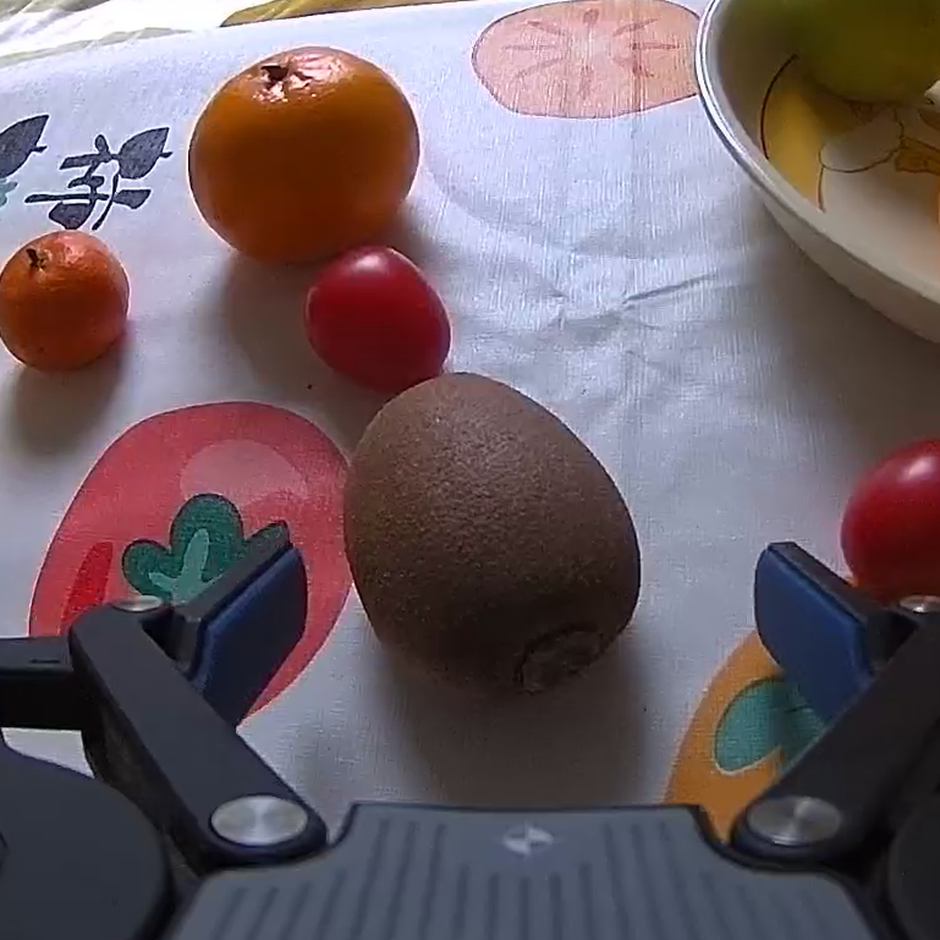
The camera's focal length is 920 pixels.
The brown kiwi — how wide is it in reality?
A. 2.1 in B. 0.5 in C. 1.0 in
A
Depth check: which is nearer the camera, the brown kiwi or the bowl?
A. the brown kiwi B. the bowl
A
